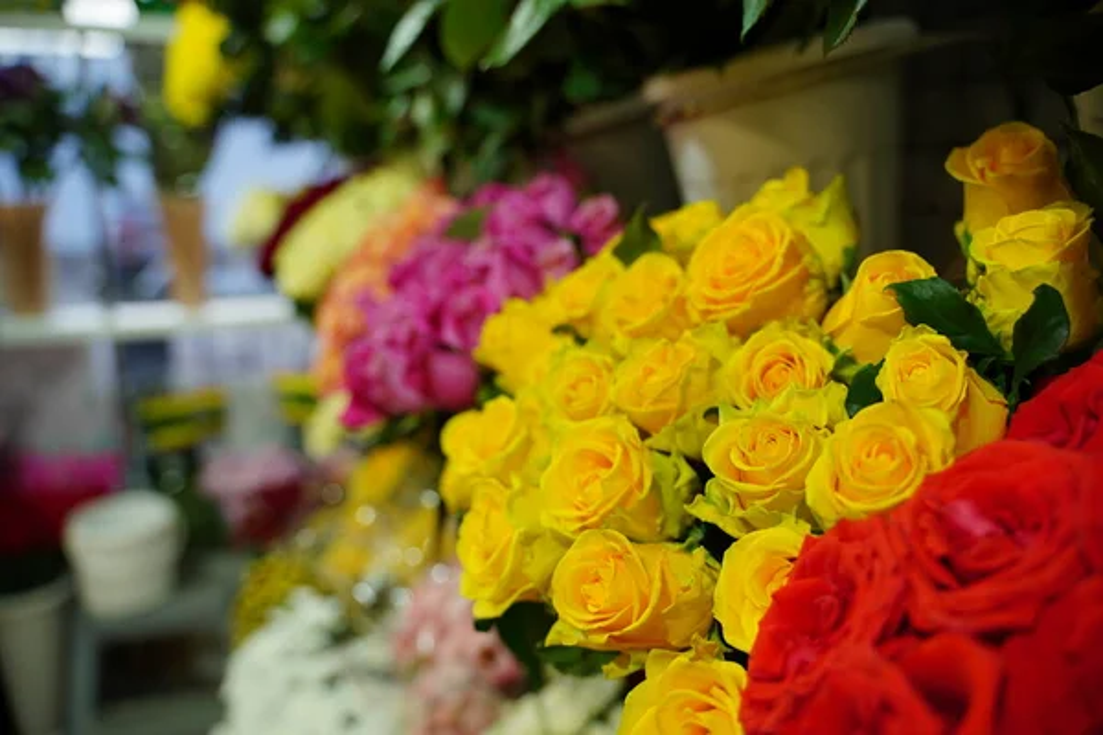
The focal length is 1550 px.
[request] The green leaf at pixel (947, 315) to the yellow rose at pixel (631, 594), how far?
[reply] 18.4 centimeters
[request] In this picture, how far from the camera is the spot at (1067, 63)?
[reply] 75.2 centimeters
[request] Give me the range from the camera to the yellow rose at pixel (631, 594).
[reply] 67.7 centimeters
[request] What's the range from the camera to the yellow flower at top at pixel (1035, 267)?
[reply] 66.9 centimeters
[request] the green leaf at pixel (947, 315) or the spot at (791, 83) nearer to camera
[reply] The green leaf at pixel (947, 315)
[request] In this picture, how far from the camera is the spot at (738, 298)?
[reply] 74.8 centimeters
